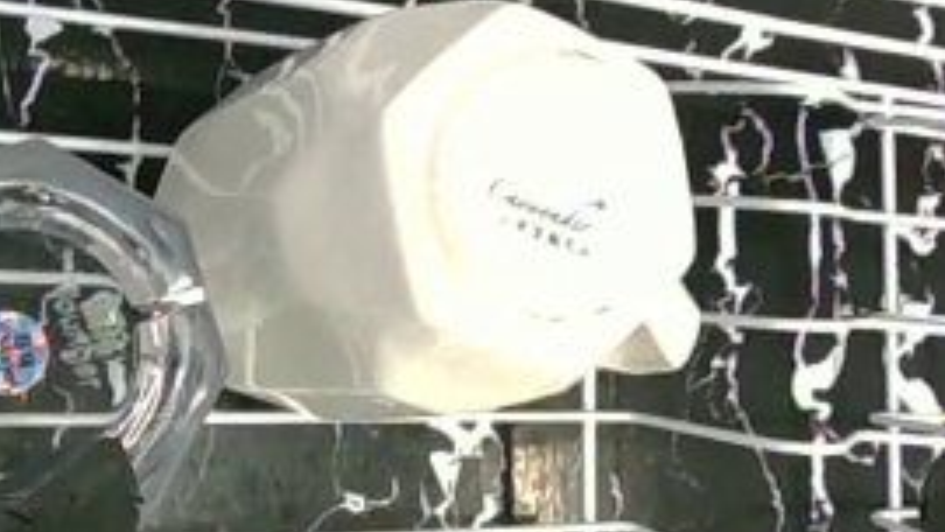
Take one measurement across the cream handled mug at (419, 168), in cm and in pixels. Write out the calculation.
Physical span: about 7.2 cm
Edge pixels: (385, 16), (475, 412)
Apparent span = sqrt((475 - 385)^2 + (412 - 16)^2) = 406 px
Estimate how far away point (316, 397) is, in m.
0.28
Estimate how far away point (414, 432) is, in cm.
36.2
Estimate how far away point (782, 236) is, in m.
0.43
